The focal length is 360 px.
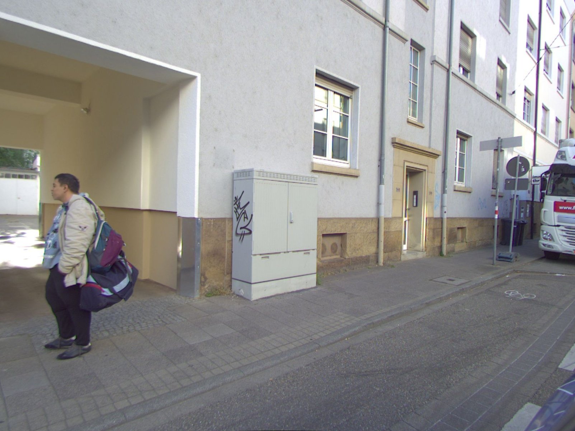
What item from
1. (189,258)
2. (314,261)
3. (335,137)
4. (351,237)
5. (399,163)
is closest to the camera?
(189,258)

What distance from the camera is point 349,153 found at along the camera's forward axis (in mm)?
7862

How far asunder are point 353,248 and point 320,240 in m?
1.12

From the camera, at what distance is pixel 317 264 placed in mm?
6900

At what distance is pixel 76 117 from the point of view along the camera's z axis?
9.18 m

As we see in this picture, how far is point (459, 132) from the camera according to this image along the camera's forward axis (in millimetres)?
11912

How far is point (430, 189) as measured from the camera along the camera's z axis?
1021 cm

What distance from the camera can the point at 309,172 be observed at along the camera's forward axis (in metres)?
6.69

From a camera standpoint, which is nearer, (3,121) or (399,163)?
(399,163)

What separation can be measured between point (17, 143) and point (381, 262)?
1221cm

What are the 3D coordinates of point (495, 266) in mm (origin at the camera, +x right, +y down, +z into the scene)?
(5102, 1211, 8843)

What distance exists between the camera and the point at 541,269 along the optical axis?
29.3ft

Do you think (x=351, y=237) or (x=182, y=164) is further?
(x=351, y=237)

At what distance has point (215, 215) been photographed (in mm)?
5314

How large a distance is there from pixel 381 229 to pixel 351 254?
114cm

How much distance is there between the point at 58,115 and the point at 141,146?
6.53 m

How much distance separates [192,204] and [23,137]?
410 inches

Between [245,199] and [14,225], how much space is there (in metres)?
16.0

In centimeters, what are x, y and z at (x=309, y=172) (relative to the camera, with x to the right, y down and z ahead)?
(38, -70, 612)

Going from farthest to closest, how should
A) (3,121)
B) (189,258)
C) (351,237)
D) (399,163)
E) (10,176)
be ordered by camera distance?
(10,176) > (3,121) > (399,163) > (351,237) > (189,258)

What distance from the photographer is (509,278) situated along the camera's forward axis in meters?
7.82

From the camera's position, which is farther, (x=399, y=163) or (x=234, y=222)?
(x=399, y=163)

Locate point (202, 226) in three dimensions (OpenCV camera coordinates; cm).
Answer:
(-121, 15, 508)
